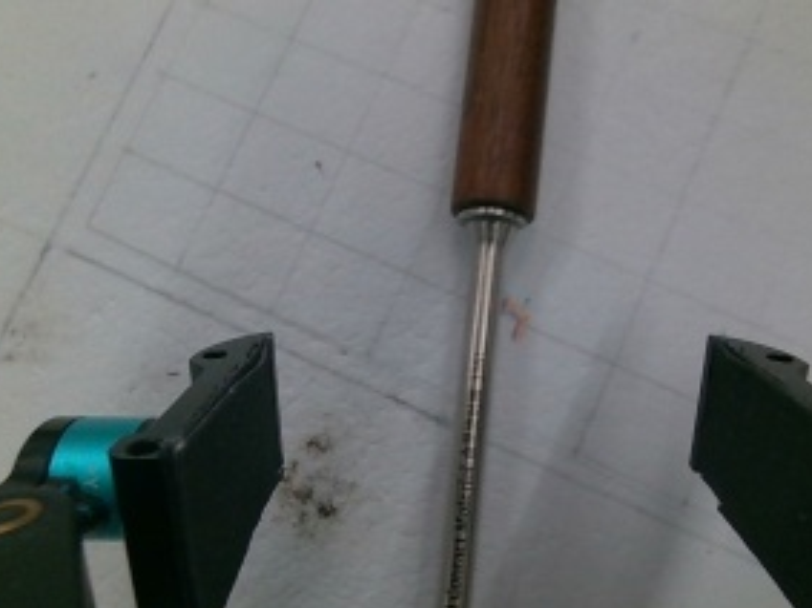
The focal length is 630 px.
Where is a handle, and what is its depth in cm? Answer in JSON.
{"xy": [500, 182], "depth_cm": 12.0}
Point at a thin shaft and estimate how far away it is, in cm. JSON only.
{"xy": [492, 225], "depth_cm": 12.2}
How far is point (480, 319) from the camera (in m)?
0.128
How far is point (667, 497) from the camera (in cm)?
12.6
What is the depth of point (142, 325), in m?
0.136
